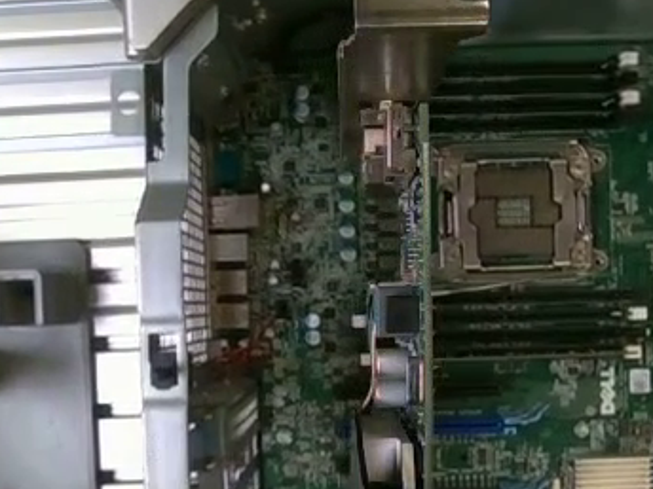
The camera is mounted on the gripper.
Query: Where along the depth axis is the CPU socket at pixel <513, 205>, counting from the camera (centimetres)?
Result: It's 41.1cm away.
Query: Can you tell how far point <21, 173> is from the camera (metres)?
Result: About 0.447m from the camera.
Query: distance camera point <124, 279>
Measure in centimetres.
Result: Approximately 43.9cm.
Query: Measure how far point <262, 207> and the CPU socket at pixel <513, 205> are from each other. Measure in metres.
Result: Estimated: 0.136m.
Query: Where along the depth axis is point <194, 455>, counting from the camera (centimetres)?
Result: I'd say 26.7cm.
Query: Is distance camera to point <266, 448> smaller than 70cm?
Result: Yes.
